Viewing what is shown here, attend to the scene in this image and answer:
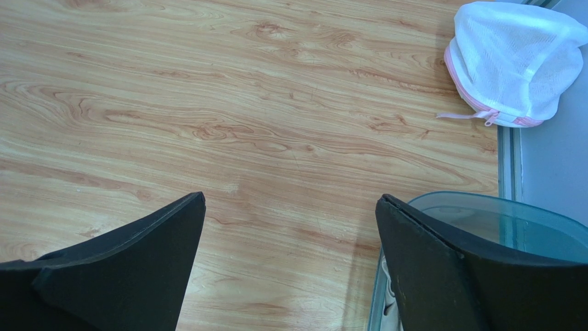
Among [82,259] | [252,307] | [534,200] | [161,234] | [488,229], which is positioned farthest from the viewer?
[534,200]

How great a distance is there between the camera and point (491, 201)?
31.7cm

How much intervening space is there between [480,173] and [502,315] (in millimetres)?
409

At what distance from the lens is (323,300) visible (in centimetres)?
35.1

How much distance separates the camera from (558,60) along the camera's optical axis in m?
0.375

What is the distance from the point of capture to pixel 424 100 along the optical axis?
1.431 ft

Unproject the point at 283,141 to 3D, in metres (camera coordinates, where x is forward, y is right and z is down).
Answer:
(0.409, -0.009, -0.032)

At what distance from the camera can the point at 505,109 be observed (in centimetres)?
37.9

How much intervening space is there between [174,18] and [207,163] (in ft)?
0.820

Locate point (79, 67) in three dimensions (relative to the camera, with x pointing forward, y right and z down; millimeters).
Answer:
(431, -310, -142)

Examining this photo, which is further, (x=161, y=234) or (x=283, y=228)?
(x=283, y=228)

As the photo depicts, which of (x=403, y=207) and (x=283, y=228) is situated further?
(x=283, y=228)

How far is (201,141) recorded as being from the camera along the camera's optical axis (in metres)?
0.404

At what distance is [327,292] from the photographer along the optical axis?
1.160 feet

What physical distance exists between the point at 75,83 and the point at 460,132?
0.559 m

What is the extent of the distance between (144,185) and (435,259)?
0.377m

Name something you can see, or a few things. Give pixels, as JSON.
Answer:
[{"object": "clear bluish tub", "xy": [483, 206]}]

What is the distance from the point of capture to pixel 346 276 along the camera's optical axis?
1.179 ft
